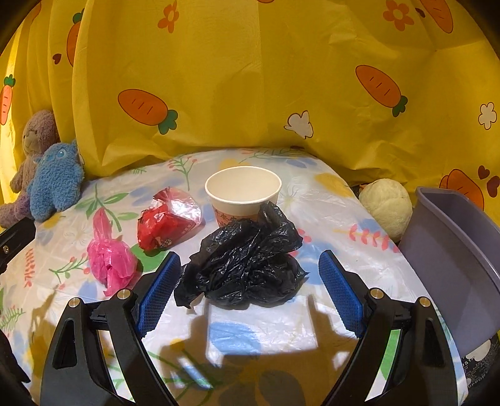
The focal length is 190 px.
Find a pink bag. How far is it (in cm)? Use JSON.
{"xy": [109, 259], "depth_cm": 14.6}
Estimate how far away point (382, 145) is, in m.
0.395
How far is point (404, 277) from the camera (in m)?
0.153
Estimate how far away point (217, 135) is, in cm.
38.4
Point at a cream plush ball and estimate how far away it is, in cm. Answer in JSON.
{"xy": [386, 206], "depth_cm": 29.8}
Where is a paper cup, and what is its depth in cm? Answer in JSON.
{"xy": [243, 195], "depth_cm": 19.8}
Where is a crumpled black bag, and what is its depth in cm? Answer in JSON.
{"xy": [247, 262], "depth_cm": 13.9}
